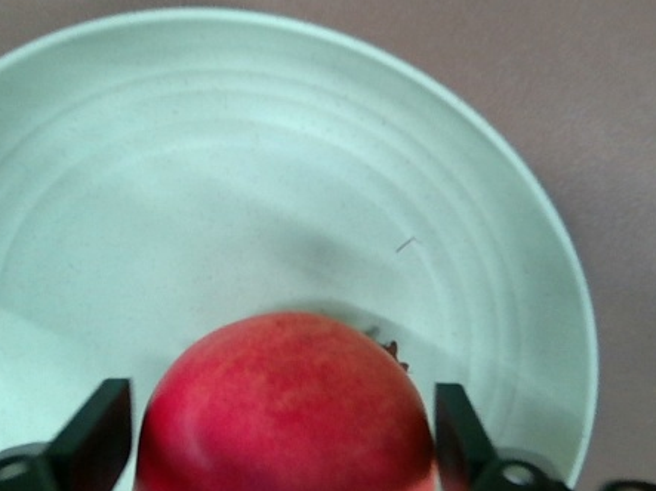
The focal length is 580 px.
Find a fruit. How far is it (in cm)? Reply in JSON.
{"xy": [286, 429], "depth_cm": 12.8}
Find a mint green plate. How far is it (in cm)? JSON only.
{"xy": [151, 178], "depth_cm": 17.4}
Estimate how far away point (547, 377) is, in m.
0.176
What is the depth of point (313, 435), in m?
0.128
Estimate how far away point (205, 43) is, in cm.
15.8
